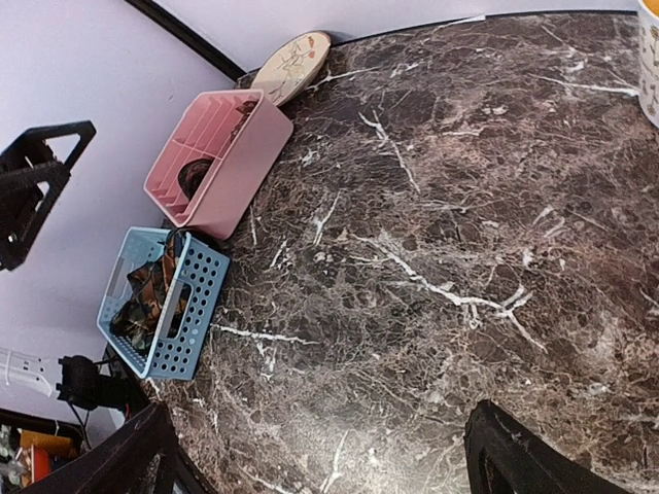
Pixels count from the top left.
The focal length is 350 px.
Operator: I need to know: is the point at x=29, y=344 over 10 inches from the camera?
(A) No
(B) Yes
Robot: (B) Yes
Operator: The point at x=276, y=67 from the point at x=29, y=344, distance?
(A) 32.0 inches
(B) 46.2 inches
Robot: (A) 32.0 inches
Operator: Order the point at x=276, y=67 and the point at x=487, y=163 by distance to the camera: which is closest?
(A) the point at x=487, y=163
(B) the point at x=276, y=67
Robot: (A) the point at x=487, y=163
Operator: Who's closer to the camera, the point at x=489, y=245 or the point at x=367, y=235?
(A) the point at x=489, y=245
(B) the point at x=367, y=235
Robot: (A) the point at x=489, y=245
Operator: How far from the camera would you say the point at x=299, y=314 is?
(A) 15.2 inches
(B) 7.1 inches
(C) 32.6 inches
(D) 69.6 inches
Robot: (A) 15.2 inches
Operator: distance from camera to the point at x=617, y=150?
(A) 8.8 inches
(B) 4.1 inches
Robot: (A) 8.8 inches
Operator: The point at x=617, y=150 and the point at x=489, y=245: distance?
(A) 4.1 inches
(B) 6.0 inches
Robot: (B) 6.0 inches
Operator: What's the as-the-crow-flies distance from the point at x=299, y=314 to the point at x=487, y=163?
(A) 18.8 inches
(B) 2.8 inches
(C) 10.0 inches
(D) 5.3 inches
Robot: (C) 10.0 inches
